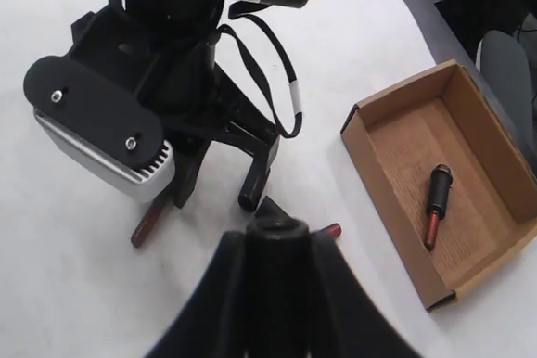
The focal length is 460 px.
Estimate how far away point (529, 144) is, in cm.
46.6
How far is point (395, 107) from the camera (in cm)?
42.5
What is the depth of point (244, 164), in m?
0.366
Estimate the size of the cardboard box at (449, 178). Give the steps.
True size ~ 16.7 cm
Edge pixels: (402, 81), (495, 270)
Apparent size = sqrt((495 - 402)**2 + (270 - 81)**2) = 211 px
